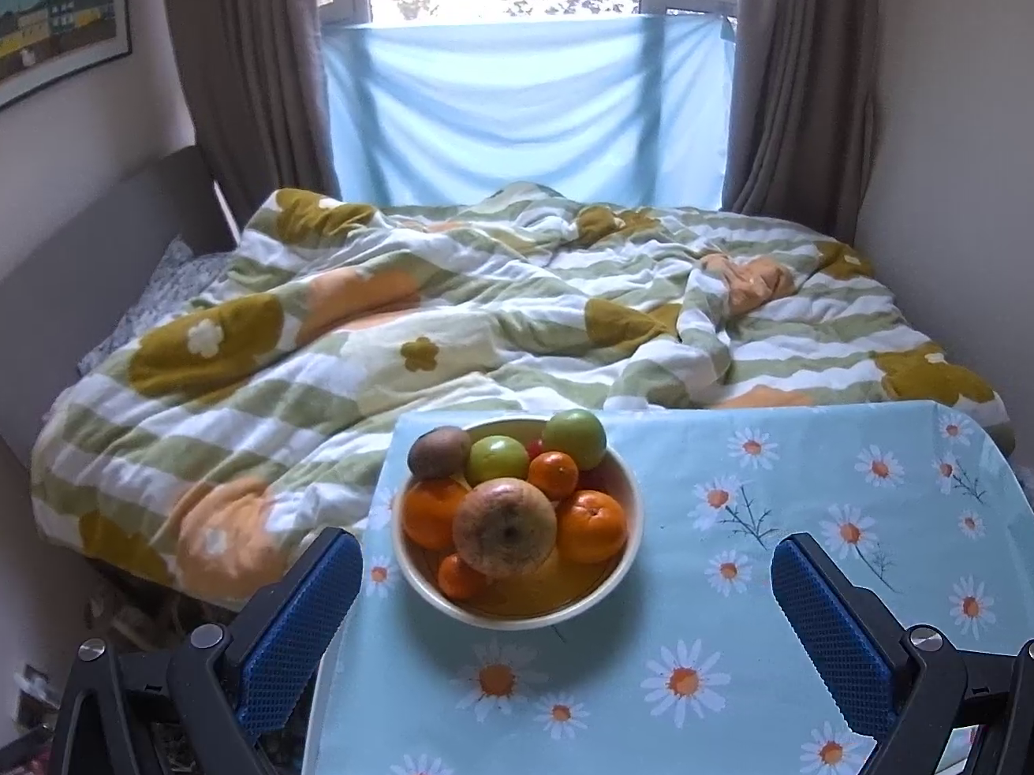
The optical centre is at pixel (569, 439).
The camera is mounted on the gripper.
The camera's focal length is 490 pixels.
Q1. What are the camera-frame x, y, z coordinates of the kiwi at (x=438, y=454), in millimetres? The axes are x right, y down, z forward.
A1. (-100, 46, 361)

